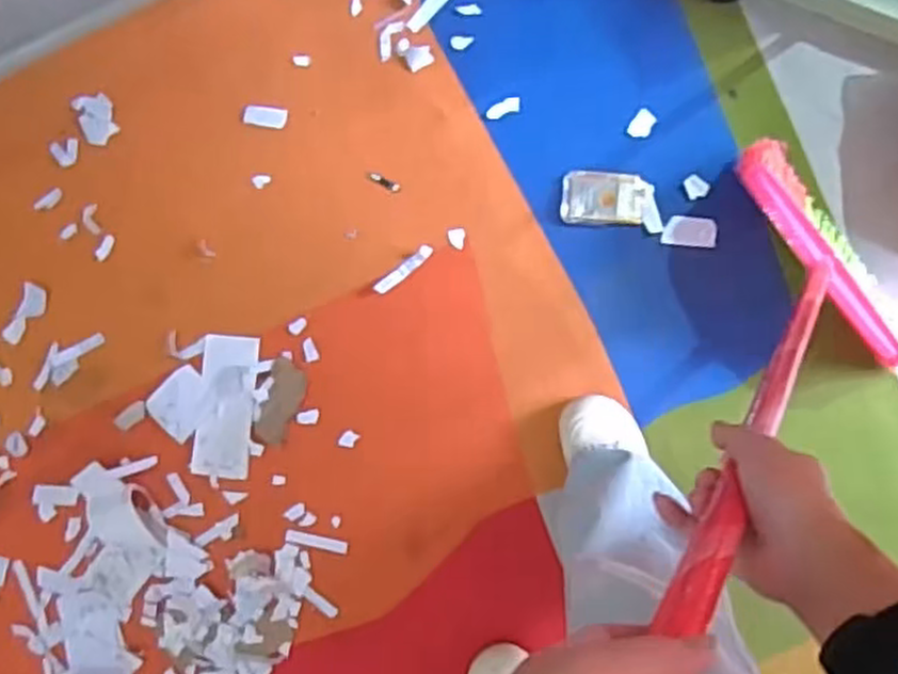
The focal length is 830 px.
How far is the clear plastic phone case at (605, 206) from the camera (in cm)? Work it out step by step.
Opposite edges: (559, 206), (661, 217)
True size ≈ 13.8 cm
Size in pixels = √((661 - 559)² + (217 - 206)²) = 103 px
Distance = focal length · true size / size in pixels = 830 · 13.8 / 103 = 111.2 cm
